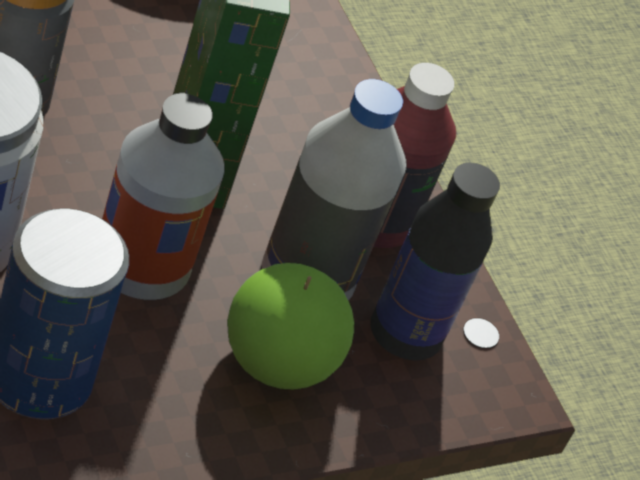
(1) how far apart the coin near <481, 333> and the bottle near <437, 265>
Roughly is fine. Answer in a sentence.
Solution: The segment joining the coin near <481, 333> and the bottle near <437, 265> has a length of 0.1 m.
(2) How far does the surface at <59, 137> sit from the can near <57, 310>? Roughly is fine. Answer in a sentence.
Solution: The segment joining the can near <57, 310> and the surface at <59, 137> has a length of 0.3 m.
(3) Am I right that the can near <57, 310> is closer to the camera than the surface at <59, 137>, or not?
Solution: Yes.
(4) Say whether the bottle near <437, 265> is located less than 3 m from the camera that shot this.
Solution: Yes.
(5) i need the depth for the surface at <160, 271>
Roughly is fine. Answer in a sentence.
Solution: The distance from the camera to the surface at <160, 271> is 1.2 m.
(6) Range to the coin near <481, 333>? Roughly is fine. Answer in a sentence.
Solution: Measured from the camera, the coin near <481, 333> is 1.3 m away.
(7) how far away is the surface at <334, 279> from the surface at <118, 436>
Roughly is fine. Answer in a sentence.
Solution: In the real scene, the surface at <118, 436> and the surface at <334, 279> are separated by 0.2 m, point to point.
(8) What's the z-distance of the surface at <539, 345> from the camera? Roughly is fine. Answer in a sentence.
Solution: The camera sees the surface at <539, 345> at a depth of 2.4 m.
